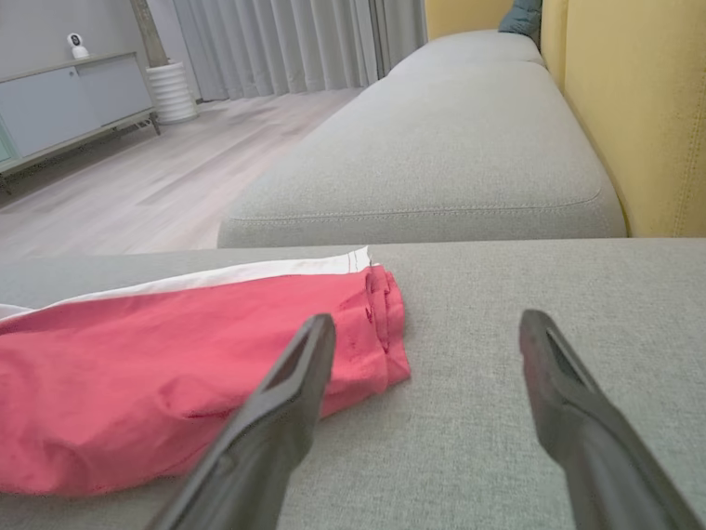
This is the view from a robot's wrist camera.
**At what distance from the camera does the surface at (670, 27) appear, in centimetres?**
42.1cm.

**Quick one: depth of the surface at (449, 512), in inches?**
6.8in.

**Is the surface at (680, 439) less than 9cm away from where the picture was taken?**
No.

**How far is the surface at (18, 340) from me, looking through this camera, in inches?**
11.8in.

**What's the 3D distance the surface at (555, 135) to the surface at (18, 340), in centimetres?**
68.9cm.

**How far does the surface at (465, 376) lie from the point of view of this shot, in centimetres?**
23.4cm.

